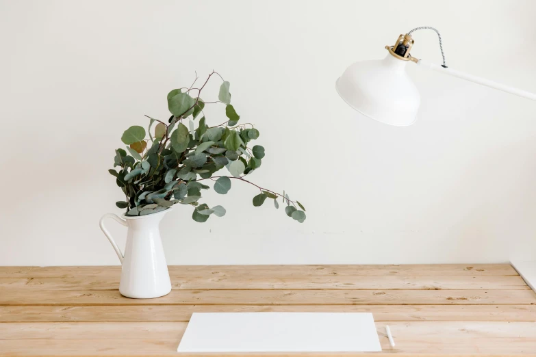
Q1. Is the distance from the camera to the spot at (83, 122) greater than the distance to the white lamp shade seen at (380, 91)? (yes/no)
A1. Yes

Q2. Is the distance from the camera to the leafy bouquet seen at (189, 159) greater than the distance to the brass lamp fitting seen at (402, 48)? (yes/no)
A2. Yes

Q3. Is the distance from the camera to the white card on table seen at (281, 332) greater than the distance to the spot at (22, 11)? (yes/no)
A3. No

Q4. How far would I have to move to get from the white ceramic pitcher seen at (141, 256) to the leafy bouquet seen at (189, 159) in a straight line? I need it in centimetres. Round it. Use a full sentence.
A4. distance from the white ceramic pitcher seen at (141, 256) to the leafy bouquet seen at (189, 159) is roughly 30 cm

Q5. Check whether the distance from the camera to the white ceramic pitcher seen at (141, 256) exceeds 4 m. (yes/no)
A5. No

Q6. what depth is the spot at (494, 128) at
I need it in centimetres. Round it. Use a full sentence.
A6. The distance from the camera to the spot at (494, 128) is 219 cm.

